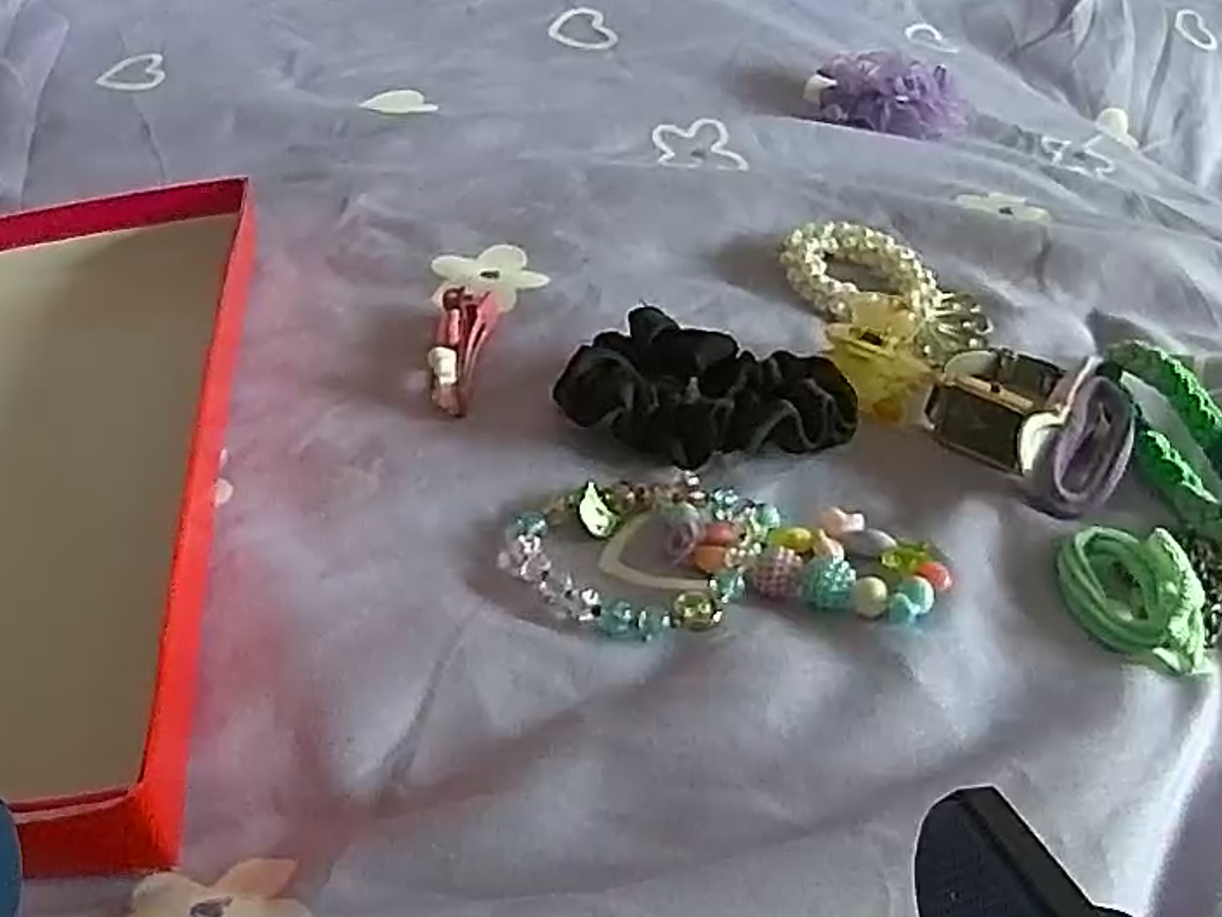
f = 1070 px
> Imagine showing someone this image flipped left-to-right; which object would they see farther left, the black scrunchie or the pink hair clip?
The black scrunchie
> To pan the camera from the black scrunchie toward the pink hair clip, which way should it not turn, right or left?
Right
